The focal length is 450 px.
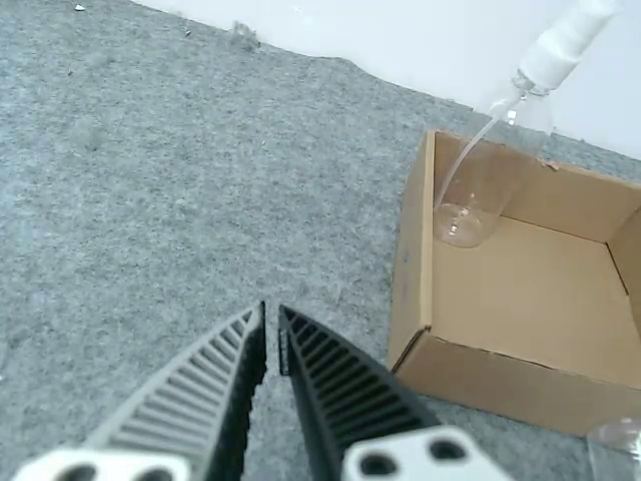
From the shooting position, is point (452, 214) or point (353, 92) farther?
point (353, 92)

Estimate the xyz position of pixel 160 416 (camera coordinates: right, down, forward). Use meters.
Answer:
(-0.030, 0.032, 0.087)

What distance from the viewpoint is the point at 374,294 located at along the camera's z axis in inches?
11.11

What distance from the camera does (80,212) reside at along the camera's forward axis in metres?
0.28

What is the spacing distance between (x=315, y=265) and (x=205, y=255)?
68 millimetres

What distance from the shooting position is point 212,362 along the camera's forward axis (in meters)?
0.10

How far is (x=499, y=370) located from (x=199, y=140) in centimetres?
26.5

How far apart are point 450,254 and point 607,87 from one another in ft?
0.94

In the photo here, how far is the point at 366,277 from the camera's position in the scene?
0.950 feet

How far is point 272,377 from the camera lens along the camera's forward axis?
22.8 centimetres

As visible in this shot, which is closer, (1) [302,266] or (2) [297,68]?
(1) [302,266]

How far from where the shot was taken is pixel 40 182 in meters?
0.29

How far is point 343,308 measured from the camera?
270mm

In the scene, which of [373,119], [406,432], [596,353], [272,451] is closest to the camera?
[406,432]

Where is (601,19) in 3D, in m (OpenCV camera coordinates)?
(0.133, -0.107, 0.212)

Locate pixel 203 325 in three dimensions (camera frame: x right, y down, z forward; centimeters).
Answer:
(-6.2, 4.2, 24.3)

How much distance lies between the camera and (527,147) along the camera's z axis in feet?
0.91

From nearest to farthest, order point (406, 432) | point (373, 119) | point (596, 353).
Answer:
point (406, 432)
point (596, 353)
point (373, 119)

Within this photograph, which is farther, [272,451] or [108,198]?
[108,198]

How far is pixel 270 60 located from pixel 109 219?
10.04 inches

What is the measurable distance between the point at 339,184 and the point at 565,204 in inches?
6.63

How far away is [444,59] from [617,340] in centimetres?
31.6

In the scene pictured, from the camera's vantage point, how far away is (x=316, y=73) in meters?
0.45
